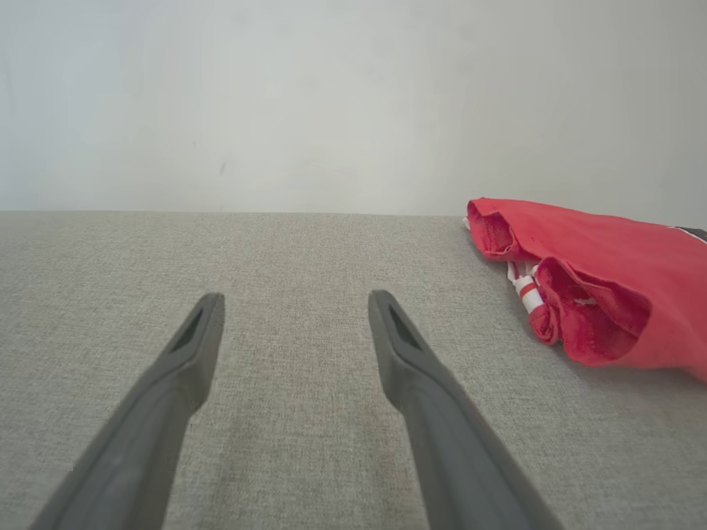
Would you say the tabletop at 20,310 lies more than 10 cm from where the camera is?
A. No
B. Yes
B. Yes
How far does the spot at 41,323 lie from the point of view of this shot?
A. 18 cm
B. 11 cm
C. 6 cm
A. 18 cm
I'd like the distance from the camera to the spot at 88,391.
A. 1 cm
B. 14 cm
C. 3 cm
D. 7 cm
B. 14 cm
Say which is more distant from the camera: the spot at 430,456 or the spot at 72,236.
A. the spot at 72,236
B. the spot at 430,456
A. the spot at 72,236
